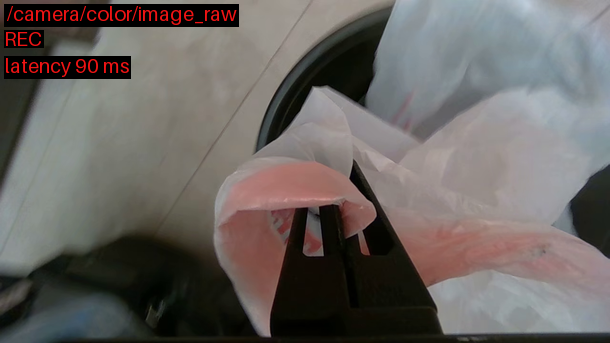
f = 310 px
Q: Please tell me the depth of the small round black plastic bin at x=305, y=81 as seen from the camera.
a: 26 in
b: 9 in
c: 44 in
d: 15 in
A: b
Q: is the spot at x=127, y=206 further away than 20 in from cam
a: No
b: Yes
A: b
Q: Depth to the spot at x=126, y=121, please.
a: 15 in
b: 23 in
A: b
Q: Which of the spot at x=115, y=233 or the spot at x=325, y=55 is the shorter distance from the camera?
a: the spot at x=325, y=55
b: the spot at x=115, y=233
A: a
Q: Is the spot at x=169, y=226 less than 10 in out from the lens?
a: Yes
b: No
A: b
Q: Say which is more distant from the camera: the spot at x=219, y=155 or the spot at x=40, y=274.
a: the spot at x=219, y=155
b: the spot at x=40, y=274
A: a
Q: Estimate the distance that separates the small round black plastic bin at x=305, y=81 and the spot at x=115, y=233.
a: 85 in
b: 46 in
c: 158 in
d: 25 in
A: d
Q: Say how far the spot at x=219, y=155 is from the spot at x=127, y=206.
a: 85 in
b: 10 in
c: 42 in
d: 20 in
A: b
